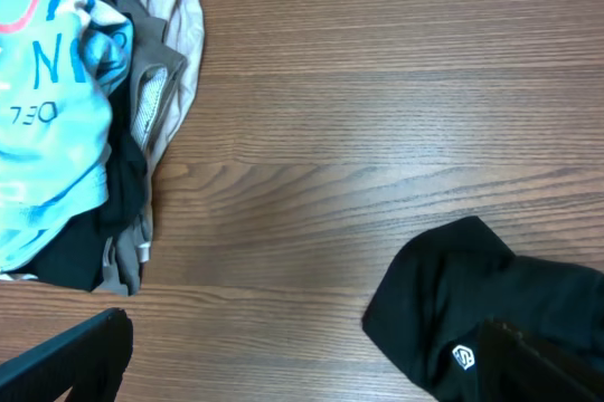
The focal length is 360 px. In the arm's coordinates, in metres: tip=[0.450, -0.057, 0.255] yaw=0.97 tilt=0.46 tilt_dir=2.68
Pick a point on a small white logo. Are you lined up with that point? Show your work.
Small white logo: pixel (463, 353)
Where the gripper would land: (324, 237)
Offset right in the image ≈ 0.115 m
Offset up in the image ≈ -0.088 m
Image right, in the arm's axes = (cos(yaw), sin(yaw)) = (cos(0.97), sin(0.97)) = (0.565, 0.825)
Image up, in the arm's axes = (-sin(yaw), cos(yaw)) = (-0.825, 0.565)
Move = offset right × image right + offset up × image up = 0.115 × (0.565, 0.825) + (-0.088) × (-0.825, 0.565) = (0.138, 0.045) m
New position = tip + move = (0.450, -0.057) + (0.138, 0.045) = (0.588, -0.012) m
Length of the move = √(0.138² + 0.045²) = 0.145 m
Lined up (within 0.02 m)? 0.145 ≥ 0.02, so no
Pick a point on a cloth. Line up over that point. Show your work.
Cloth: pixel (38, 66)
Where the gripper would land: (324, 237)
Offset right in the image ≈ -0.187 m
Offset up in the image ≈ 0.121 m
Image right, in the arm's axes = (cos(yaw), sin(yaw)) = (cos(0.97), sin(0.97)) = (0.565, 0.825)
Image up, in the arm's axes = (-sin(yaw), cos(yaw)) = (-0.825, 0.565)
Move = offset right × image right + offset up × image up = -0.187 × (0.565, 0.825) + 0.121 × (-0.825, 0.565) = (-0.205, -0.086) m
New position = tip + move = (0.450, -0.057) + (-0.205, -0.086) = (0.245, -0.143) m
Length of the move = √((-0.205)² + (-0.086)²) = 0.222 m
Already lined up (within 0.02 m)? 0.222 ≥ 0.02, so no
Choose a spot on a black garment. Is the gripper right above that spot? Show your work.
Black garment: pixel (458, 284)
Where the gripper would land: (324, 237)
Offset right in the image ≈ 0.112 m
Offset up in the image ≈ -0.032 m
Image right, in the arm's axes = (cos(yaw), sin(yaw)) = (cos(0.97), sin(0.97)) = (0.565, 0.825)
Image up, in the arm's axes = (-sin(yaw), cos(yaw)) = (-0.825, 0.565)
Move = offset right × image right + offset up × image up = 0.112 × (0.565, 0.825) + (-0.032) × (-0.825, 0.565) = (0.090, 0.074) m
New position = tip + move = (0.450, -0.057) + (0.090, 0.074) = (0.540, 0.017) m
Length of the move = √(0.090² + 0.074²) = 0.117 m
Lined up (within 0.02 m)? 0.117 ≥ 0.02, so no
